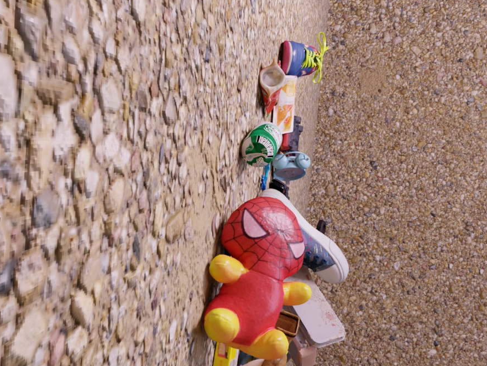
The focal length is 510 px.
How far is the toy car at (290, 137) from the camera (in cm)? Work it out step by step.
Edges: (296, 115), (287, 151)
Physical size ≈ 8.5 cm
Size in the image = √((296 - 287)² + (151 - 115)²) = 37 px
Distance from the camera = focal length · physical size / size in the image = 510 · 8.5 / 37 = 117.2 cm
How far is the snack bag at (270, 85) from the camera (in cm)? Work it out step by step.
Edges: (261, 68), (270, 112)
Physical size ≈ 8.1 cm
Size in the image = √((270 - 261)² + (112 - 68)²) = 45 px
Distance from the camera = focal length · physical size / size in the image = 510 · 8.1 / 45 = 91.8 cm
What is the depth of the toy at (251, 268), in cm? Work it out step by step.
Edges: (257, 196), (257, 358)
Physical size ≈ 21.7 cm
Size in the image = 358 - 196 = 162 px
Distance from the camera = focal length · physical size / size in the image = 510 · 21.7 / 162 = 68.3 cm
